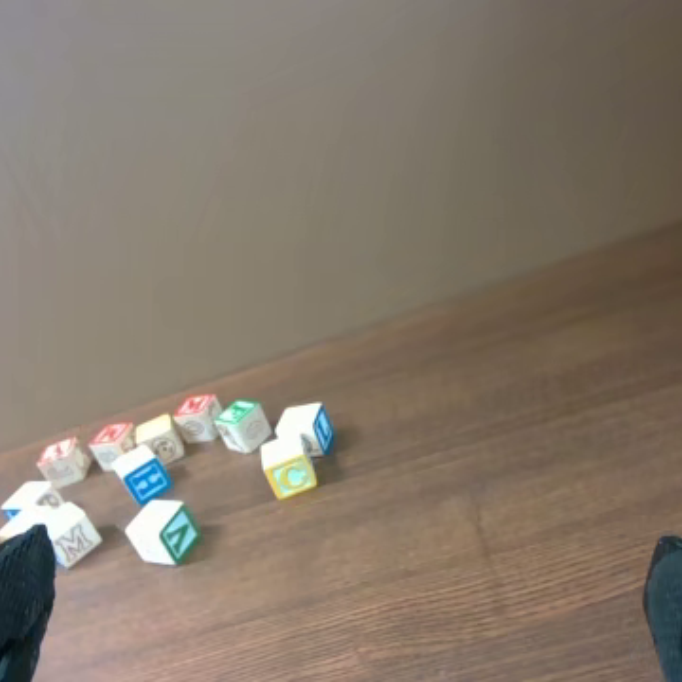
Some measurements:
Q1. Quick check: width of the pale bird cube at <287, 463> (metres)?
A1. Approximately 0.033 metres.

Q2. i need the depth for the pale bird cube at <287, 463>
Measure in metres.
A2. I'd estimate 0.422 metres.

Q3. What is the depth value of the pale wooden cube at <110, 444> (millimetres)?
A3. The pale wooden cube at <110, 444> sits about 530 millimetres away.

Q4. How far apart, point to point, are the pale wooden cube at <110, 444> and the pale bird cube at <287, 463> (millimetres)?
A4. The distance is about 196 millimetres.

